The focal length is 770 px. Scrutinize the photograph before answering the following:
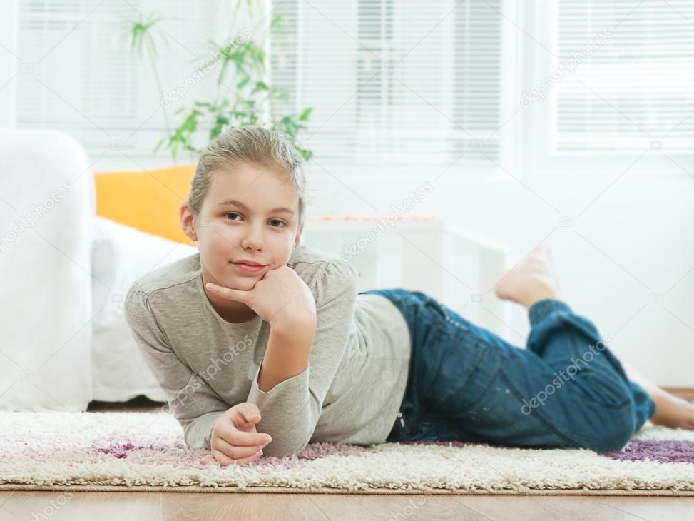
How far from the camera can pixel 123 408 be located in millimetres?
1711

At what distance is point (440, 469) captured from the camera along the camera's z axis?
946 mm

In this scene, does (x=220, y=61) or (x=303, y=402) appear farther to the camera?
(x=220, y=61)

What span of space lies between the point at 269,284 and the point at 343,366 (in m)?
0.23

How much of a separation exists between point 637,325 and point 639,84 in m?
0.88

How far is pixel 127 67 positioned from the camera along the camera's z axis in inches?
118

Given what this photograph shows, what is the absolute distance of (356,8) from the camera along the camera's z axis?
2.97 m

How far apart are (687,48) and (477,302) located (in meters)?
1.22

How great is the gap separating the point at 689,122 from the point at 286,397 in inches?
93.4

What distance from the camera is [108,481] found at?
0.87 metres

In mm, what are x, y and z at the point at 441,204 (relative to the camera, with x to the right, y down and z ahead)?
(351, -207, 2847)

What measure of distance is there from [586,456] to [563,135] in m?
1.98

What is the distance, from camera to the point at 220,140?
3.42 feet

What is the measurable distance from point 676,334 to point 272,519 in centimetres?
233

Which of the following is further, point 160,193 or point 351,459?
point 160,193

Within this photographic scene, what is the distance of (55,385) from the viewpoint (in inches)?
60.2

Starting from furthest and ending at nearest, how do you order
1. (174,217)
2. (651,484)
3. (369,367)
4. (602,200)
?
(602,200) > (174,217) > (369,367) > (651,484)

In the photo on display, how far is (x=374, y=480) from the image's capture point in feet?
2.89

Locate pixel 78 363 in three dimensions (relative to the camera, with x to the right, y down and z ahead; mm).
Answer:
(-546, 209, 1566)

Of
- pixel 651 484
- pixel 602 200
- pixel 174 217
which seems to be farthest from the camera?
pixel 602 200

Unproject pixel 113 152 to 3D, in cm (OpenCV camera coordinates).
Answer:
(-91, -42, 300)

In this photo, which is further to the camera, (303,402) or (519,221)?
(519,221)

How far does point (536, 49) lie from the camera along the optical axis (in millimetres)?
2903
